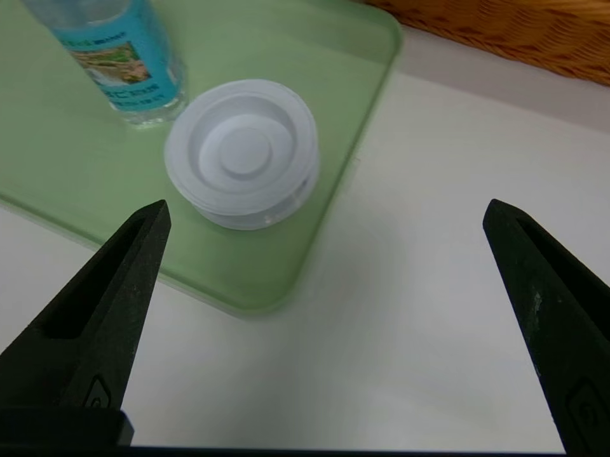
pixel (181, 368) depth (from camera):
27.0 cm
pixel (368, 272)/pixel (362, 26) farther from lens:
pixel (362, 26)
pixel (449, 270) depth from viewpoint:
28.2 cm
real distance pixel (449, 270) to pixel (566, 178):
11.0 cm
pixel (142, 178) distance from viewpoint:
31.5 cm
